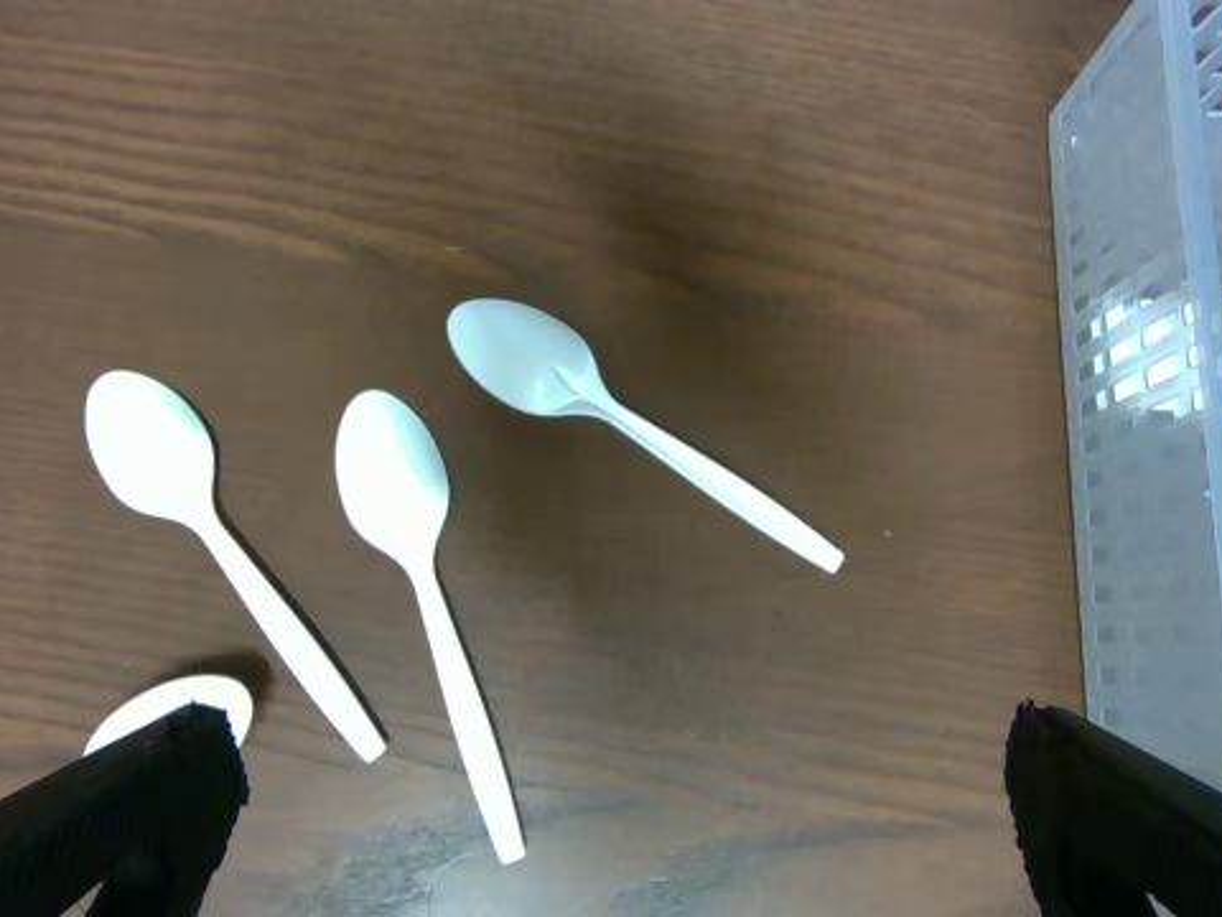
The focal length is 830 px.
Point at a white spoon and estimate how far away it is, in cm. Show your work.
Location: (390, 467)
Endpoints: (362, 393), (518, 859)
Apparent size = √((518 − 362)² + (859 − 393)²) = 491 px
Real size ≈ 16.9 cm
Depth = focal length × real size ÷ apparent size = 830 × 16.9 ÷ 491 = 28.6 cm
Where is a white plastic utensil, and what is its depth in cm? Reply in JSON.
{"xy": [146, 431], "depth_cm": 29.2}
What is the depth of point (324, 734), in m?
0.276
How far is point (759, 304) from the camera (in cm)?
31.7
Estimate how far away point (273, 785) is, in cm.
27.2
